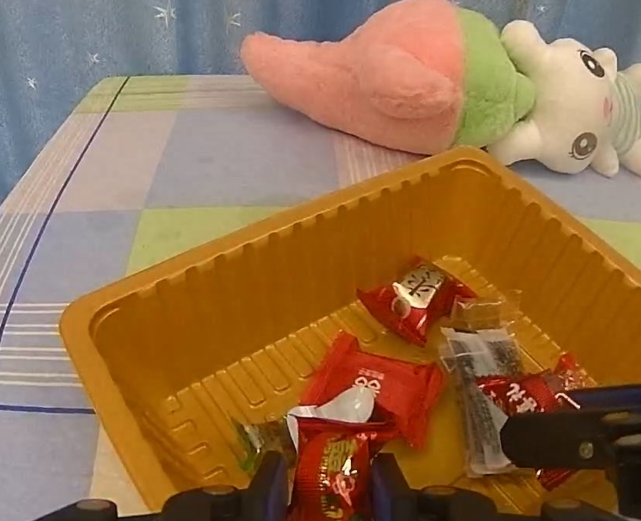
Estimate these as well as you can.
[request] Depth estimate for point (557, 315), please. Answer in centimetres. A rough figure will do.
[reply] 33
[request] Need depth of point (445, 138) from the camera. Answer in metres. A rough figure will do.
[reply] 0.44
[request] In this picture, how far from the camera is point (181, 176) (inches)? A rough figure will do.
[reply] 18
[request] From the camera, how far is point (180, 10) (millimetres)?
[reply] 611
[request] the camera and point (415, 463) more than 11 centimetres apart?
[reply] yes
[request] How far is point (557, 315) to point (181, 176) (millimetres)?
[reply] 302
